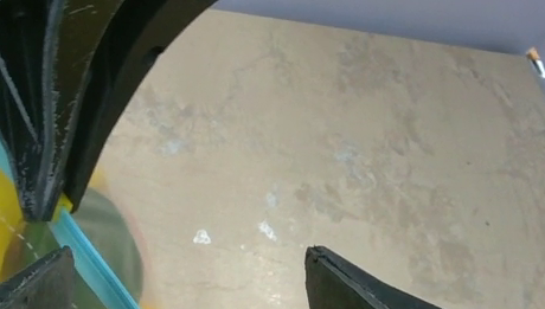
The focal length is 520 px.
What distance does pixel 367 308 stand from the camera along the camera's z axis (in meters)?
0.09

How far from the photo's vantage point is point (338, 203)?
0.59 metres

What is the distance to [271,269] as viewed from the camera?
0.52 metres

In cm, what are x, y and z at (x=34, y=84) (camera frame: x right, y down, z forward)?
(-8.5, -2.5, 17.5)

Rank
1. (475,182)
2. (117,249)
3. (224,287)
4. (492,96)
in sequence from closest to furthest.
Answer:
(117,249), (224,287), (475,182), (492,96)

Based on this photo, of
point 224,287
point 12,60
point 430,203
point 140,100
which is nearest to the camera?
point 12,60

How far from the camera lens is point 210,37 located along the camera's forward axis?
66.6cm

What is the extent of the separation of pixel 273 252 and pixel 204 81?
227 mm

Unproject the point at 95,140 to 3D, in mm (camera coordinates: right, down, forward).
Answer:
(-67, -5, 187)

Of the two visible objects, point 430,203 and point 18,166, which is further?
point 430,203

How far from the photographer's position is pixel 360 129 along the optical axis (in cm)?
65.9

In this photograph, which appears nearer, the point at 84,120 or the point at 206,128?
the point at 84,120

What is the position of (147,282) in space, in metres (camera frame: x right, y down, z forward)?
(-0.117, 0.119, 0.467)

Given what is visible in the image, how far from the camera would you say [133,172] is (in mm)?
523

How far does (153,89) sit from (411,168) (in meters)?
0.32

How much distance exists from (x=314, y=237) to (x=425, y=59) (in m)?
0.36

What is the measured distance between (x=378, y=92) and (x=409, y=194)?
0.15m

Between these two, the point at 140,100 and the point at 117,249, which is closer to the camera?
the point at 117,249

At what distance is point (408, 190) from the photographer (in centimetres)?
63.0

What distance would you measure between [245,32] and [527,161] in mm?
407

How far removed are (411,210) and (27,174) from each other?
0.50 meters

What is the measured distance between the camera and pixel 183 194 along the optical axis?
0.53m

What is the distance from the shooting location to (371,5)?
76.9cm
